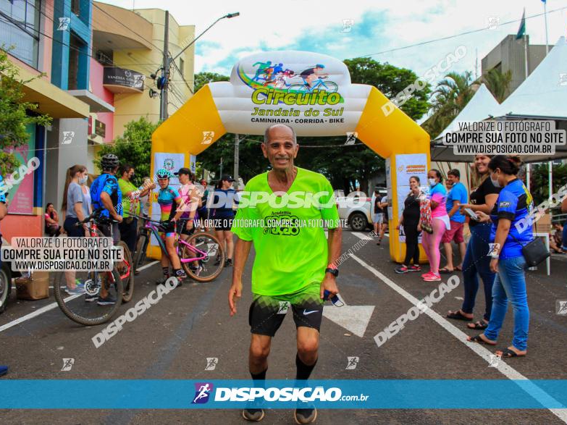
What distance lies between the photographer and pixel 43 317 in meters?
5.64

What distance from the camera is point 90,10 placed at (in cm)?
1854

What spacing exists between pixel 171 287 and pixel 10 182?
3.02 meters

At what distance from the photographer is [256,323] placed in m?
2.86

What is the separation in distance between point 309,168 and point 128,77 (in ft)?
43.8

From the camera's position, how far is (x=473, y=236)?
17.3 ft

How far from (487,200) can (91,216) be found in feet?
16.0

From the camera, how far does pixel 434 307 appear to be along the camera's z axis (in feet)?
20.6

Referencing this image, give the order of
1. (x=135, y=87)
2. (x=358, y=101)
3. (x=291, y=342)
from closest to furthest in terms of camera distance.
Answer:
(x=291, y=342) < (x=358, y=101) < (x=135, y=87)

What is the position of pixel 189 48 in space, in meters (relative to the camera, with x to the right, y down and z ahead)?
(-7.99, -13.89, 38.37)

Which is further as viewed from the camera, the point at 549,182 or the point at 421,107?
the point at 421,107

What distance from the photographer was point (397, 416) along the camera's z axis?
310 centimetres

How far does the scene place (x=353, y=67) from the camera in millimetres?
33077

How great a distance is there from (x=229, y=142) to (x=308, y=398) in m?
32.0

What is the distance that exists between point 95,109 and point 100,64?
33.5ft

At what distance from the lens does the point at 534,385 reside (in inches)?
143

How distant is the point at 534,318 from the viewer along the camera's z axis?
19.0ft

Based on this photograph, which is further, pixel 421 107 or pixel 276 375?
pixel 421 107

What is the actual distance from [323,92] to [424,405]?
27.6 ft

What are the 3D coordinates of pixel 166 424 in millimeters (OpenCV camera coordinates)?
(-768, 1389, 2958)

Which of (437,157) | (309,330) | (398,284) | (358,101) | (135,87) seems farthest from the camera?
(135,87)

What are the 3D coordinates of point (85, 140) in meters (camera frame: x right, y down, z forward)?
(-7.39, -2.68, 16.86)

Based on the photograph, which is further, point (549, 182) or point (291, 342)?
point (549, 182)
